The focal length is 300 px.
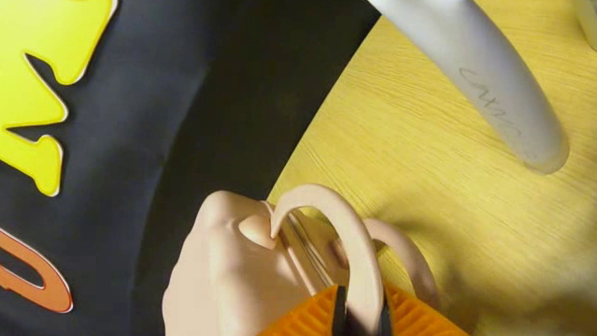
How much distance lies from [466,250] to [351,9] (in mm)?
354

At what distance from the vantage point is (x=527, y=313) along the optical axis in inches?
4.80

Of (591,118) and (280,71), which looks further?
(280,71)

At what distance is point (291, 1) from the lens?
31.5 cm

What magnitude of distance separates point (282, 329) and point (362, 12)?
407 millimetres

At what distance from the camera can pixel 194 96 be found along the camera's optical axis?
346 millimetres

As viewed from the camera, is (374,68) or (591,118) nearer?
(591,118)

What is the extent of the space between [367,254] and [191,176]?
0.341 m

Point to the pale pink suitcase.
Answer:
(220,280)

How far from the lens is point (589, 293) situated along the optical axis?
0.093 m

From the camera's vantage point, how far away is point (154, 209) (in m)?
0.406

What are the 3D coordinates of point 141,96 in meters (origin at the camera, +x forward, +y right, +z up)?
(0.325, -0.202, 0.096)

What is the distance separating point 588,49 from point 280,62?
33.9cm

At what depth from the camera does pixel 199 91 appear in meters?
0.344

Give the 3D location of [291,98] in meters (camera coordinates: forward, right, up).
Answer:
(0.389, -0.011, 0.105)

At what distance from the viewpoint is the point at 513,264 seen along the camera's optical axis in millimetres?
144

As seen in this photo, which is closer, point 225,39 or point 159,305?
point 225,39

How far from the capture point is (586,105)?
0.420ft
